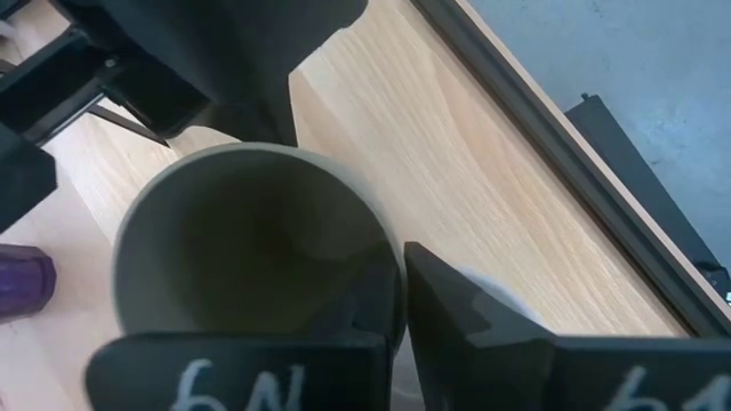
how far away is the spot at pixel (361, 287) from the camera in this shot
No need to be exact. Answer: 75 mm.
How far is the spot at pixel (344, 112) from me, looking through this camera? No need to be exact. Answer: 274 mm.
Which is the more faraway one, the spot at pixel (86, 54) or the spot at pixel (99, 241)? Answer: The spot at pixel (99, 241).
